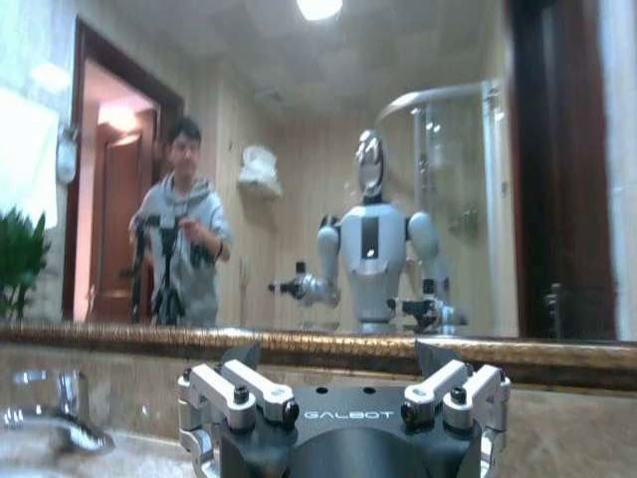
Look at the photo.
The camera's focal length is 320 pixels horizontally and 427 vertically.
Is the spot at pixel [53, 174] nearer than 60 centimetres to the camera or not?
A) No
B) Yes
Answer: A
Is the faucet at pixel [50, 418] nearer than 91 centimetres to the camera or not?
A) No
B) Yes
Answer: B
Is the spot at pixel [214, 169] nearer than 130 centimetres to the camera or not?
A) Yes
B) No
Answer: B
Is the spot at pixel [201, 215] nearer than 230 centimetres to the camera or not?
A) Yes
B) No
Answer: A
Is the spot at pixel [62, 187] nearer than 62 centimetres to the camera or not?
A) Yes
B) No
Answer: B
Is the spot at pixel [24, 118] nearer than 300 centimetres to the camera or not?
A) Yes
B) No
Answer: A
